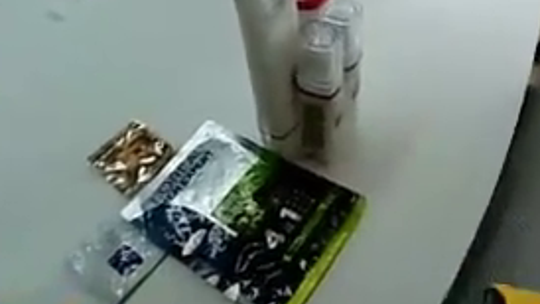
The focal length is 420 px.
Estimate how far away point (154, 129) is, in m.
0.384
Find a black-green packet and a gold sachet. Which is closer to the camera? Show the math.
Black-green packet: at (257, 218), depth ≈ 30.4 cm
Gold sachet: at (131, 156), depth ≈ 36.6 cm
Compare the depths: 30.4 < 36.6
Closer to the camera: black-green packet
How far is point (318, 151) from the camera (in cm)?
31.9
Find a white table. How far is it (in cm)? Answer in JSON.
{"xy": [30, 70], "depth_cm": 48.5}
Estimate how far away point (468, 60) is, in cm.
37.8
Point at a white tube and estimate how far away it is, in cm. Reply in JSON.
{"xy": [263, 40], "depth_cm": 24.4}
